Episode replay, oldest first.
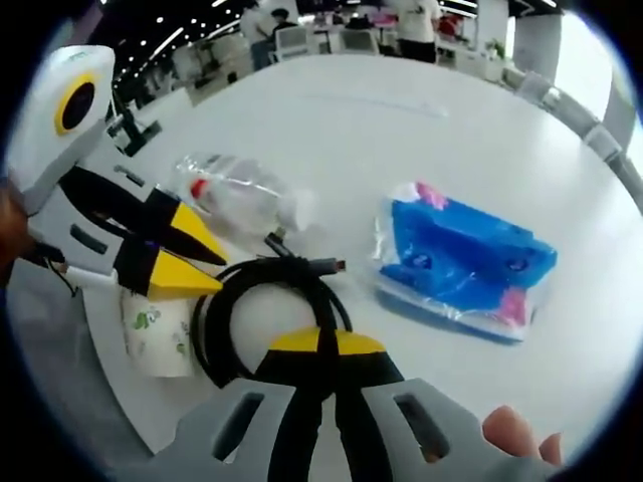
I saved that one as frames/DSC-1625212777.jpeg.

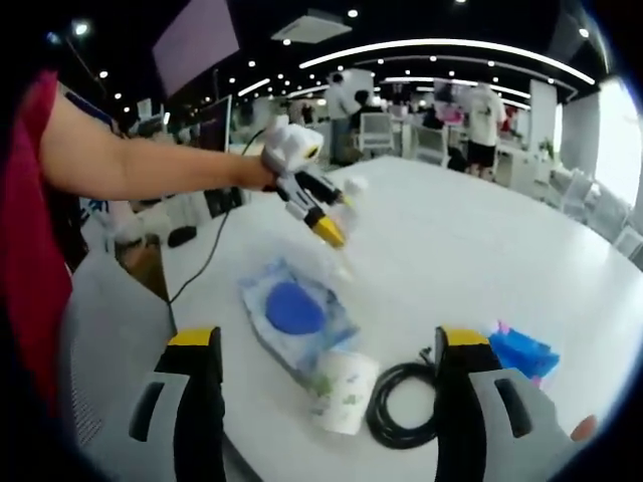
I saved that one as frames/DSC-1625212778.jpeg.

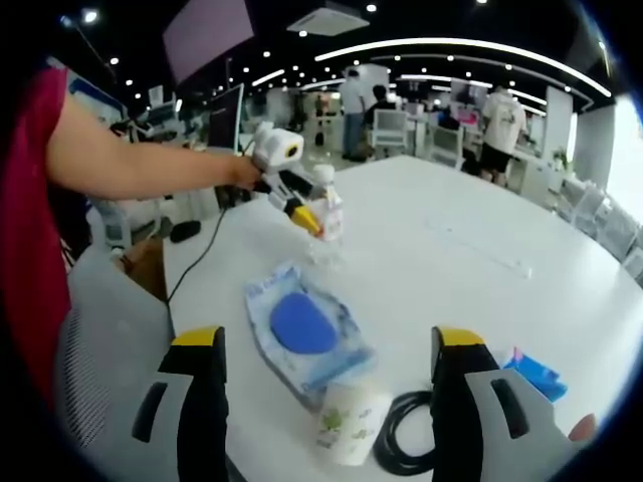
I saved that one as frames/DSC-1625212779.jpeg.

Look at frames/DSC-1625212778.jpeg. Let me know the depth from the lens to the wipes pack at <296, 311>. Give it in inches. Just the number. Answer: 11.7
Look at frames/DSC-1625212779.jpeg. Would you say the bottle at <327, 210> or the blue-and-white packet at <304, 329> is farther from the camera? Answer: bottle
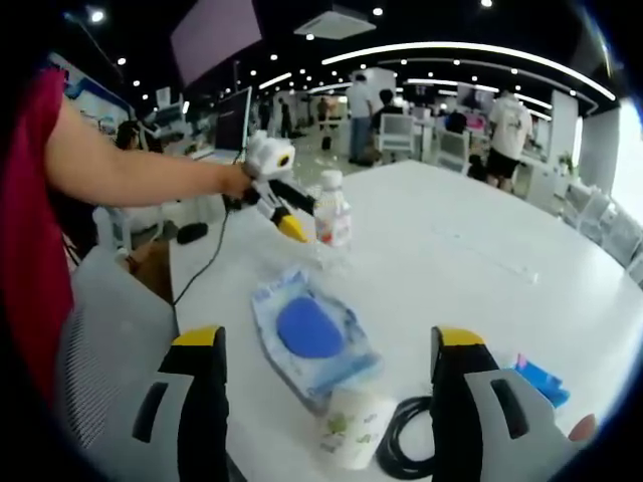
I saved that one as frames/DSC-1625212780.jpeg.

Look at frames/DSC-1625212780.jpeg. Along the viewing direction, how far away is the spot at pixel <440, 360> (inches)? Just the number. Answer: 2.9
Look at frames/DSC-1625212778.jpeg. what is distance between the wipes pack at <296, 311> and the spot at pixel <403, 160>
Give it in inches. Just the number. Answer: 41.6
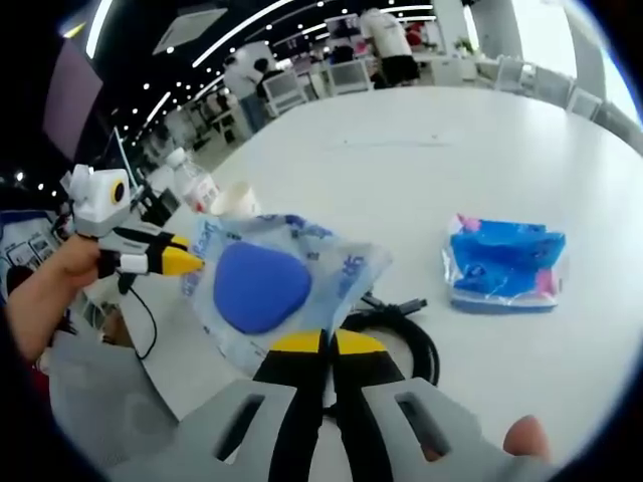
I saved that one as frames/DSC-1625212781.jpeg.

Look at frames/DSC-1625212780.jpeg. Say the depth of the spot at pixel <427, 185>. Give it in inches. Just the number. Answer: 29.4
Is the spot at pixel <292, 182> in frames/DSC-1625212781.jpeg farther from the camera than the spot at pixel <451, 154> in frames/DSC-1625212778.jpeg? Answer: no
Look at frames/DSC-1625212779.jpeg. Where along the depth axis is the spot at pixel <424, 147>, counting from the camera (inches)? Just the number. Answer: 126.4
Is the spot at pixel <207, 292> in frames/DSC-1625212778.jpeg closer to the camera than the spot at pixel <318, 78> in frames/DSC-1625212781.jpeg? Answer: yes
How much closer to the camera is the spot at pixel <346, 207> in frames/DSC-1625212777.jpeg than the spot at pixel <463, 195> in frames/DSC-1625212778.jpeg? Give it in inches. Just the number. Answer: 18.1
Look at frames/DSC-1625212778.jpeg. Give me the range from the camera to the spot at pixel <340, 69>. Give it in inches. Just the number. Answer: 162.3
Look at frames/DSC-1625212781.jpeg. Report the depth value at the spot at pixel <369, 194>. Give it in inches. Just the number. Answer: 12.0
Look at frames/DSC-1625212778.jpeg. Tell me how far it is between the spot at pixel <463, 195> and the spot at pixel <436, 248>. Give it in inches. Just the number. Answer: 15.4
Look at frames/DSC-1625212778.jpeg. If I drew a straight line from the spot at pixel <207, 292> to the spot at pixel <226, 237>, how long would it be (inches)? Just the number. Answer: 7.8
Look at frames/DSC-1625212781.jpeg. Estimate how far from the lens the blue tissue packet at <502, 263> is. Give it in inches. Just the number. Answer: 5.8
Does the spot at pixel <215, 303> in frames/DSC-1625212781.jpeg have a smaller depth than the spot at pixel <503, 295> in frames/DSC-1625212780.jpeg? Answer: yes
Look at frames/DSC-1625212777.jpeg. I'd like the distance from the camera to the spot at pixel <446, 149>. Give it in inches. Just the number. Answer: 8.7
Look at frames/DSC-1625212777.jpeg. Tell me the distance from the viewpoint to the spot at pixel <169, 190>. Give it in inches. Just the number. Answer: 9.6
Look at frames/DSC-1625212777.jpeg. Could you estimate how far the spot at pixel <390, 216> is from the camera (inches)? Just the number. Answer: 5.4
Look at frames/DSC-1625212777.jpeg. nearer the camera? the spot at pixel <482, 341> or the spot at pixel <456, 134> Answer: spot at pixel <482, 341>
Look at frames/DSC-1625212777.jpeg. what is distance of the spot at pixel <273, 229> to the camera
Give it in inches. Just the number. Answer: 6.5
